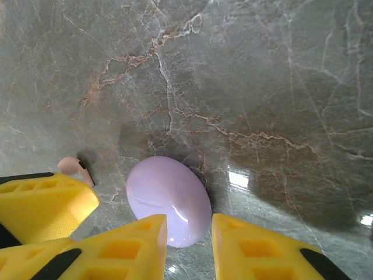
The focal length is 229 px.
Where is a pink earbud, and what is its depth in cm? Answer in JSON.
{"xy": [75, 166], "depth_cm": 18.2}
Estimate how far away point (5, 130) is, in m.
0.29
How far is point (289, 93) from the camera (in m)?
0.07
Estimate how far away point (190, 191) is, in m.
0.10
